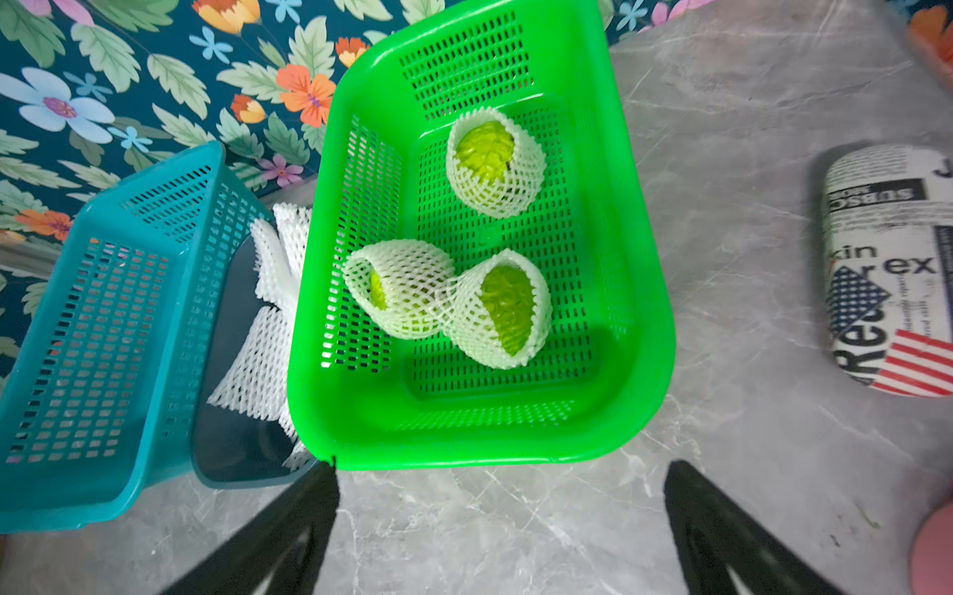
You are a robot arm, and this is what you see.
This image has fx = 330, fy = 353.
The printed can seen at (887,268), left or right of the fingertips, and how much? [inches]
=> 9.7 in to the right
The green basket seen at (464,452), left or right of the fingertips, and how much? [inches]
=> 0.7 in to the left
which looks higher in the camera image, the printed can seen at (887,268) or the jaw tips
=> the printed can seen at (887,268)
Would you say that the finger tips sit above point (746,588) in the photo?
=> yes
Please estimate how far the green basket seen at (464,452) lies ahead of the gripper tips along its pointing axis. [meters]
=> approximately 0.075 m
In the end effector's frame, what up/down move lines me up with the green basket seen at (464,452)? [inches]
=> 3.2 in down
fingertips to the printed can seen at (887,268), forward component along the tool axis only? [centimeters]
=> approximately 13.1 cm
